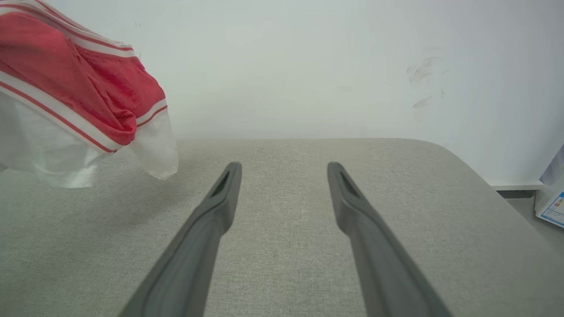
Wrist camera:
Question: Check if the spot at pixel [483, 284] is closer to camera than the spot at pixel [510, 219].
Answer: Yes

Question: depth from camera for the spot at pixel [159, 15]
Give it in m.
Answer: 0.524

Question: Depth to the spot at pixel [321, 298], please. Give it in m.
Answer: 0.207

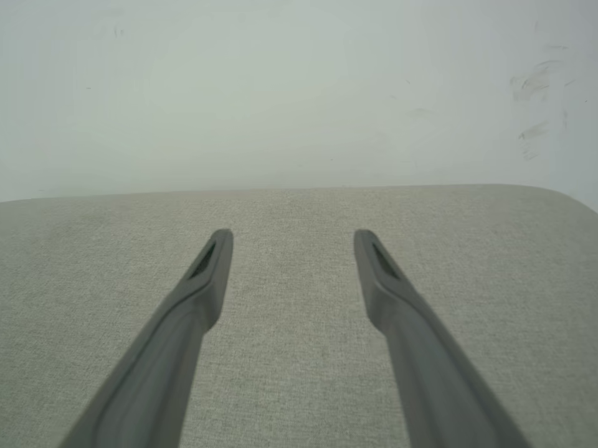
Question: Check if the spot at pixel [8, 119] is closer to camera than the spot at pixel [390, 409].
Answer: No

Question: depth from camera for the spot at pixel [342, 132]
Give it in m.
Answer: 0.597

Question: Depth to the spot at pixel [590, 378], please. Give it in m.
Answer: 0.209

